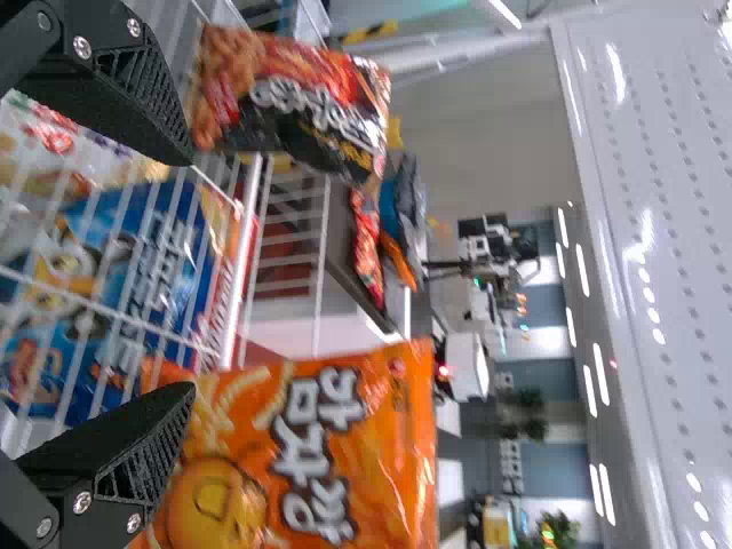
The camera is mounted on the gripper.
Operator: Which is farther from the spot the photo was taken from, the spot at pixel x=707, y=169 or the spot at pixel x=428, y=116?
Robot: The spot at pixel x=428, y=116
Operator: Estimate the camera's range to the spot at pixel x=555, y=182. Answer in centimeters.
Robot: 204.5 centimetres
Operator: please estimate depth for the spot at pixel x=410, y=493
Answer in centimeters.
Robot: 29.7 centimetres
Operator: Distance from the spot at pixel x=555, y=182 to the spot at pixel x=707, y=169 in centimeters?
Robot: 180.7 centimetres
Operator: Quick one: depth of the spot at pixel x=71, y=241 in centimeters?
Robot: 42.6 centimetres
